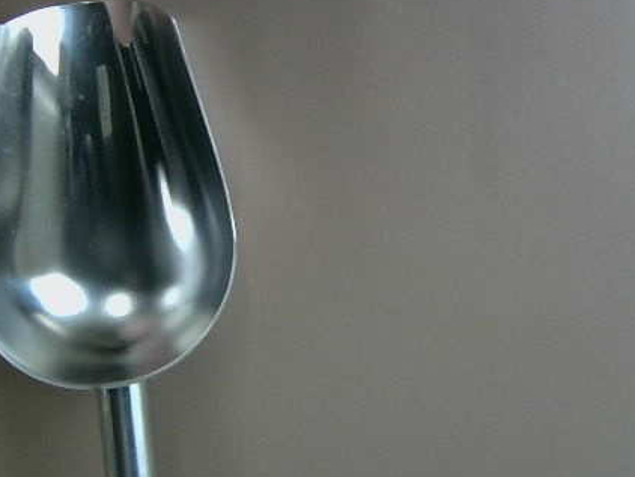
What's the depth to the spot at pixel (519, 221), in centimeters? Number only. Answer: 29.8
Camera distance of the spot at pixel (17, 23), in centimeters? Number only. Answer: 26.6
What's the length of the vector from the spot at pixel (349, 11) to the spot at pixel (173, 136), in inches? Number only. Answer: 3.5
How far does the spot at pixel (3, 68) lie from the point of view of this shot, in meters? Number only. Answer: 0.265
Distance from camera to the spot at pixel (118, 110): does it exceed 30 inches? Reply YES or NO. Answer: NO.
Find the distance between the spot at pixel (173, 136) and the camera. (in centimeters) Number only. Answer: 26.7
